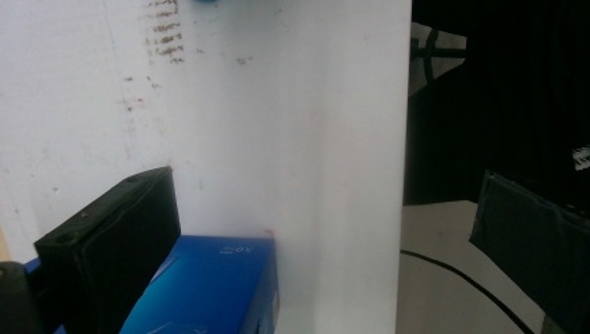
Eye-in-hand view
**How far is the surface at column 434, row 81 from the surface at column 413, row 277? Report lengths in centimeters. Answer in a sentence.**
As the crow flies, the surface at column 434, row 81 to the surface at column 413, row 277 is 86.8 centimeters.

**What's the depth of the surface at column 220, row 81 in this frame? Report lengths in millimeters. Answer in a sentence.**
The range from the camera to the surface at column 220, row 81 is 311 millimeters.

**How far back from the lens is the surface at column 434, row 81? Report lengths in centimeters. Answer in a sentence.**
The range from the camera to the surface at column 434, row 81 is 46.5 centimeters.

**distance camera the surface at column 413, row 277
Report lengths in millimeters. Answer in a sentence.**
The surface at column 413, row 277 lies at roughly 1108 millimeters from the camera.

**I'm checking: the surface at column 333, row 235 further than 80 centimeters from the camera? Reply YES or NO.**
NO.

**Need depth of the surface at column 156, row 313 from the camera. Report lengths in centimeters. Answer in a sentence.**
In this image, the depth of the surface at column 156, row 313 is roughly 23.5 centimeters.

